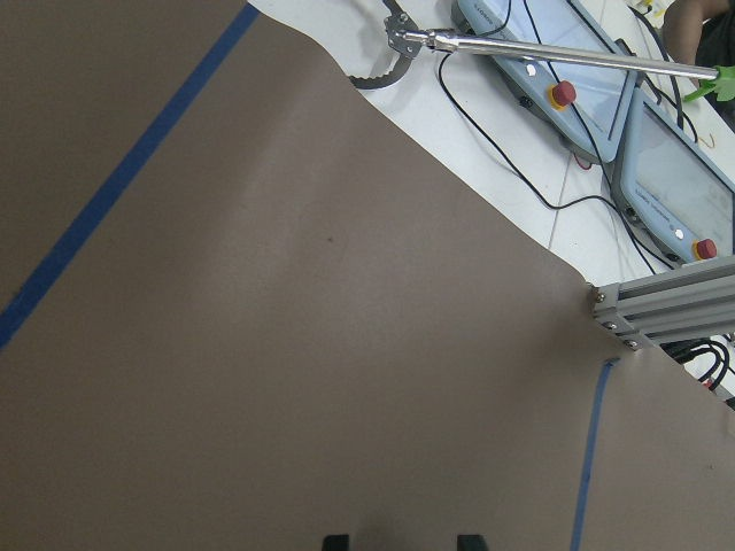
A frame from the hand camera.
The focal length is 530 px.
[request] What's the distance between the spot at pixel (201, 436) and the spot at pixel (311, 279)?
A) 7.9 in B) 4.4 in C) 2.4 in D) 14.1 in
[reply] B
[request] From this vantage point, how far off is the spot at pixel (317, 526)?
A) 17.8 in B) 11.6 in
[reply] B
[request] Give me the range from the camera to the spot at pixel (649, 311).
A) 4.5 in B) 17.6 in C) 8.9 in
[reply] B
